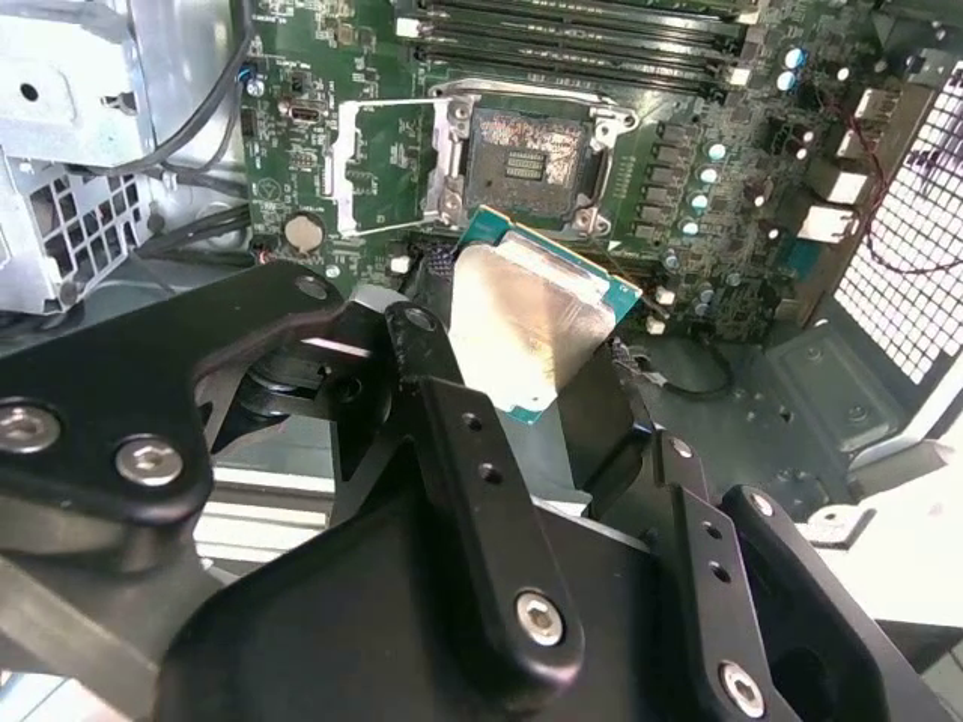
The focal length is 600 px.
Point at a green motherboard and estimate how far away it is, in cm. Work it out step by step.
Position in the image: (650, 134)
Endpoints: (249, 170), (810, 170)
Apparent size = 810 - 249 = 561 px
True size: about 28.8 cm
Depth = focal length * true size / apparent size = 600 * 28.8 / 561 = 30.8 cm
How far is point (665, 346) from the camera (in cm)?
35.3
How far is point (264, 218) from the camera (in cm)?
32.4
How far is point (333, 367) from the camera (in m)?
0.11
